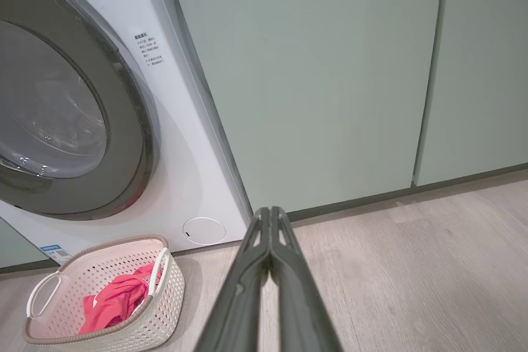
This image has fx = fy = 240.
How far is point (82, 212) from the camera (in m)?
0.548
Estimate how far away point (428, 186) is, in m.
0.663
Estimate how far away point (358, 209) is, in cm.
74.2
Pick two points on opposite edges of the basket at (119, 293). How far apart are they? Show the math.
Actual size ≈ 33.7 cm
Edge pixels: (31, 293), (183, 293)
Size in pixels = 183 - 31 = 152 px
